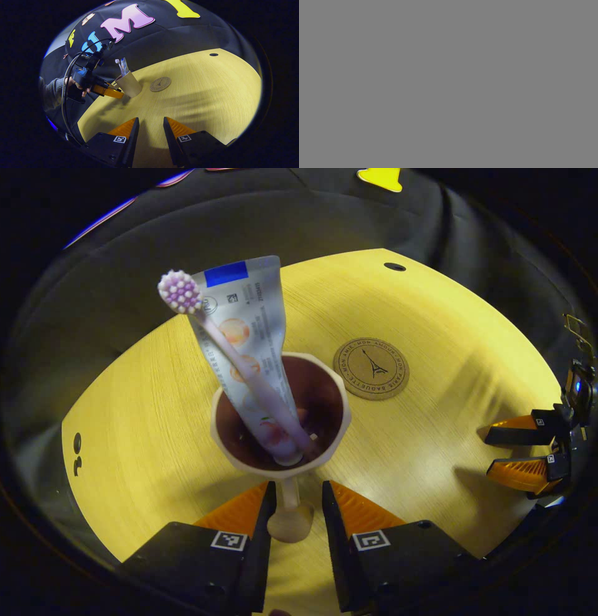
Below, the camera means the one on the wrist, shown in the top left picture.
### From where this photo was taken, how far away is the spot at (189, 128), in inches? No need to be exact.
4 in

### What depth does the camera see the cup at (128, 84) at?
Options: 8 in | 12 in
12 in

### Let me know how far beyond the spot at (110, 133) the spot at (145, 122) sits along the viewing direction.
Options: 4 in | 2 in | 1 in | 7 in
4 in

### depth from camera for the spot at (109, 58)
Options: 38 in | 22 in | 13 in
22 in

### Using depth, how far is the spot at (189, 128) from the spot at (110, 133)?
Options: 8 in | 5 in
5 in

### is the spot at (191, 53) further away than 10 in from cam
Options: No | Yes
Yes

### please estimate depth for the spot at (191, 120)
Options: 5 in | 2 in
5 in

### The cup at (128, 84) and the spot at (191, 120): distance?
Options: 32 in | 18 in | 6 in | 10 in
10 in

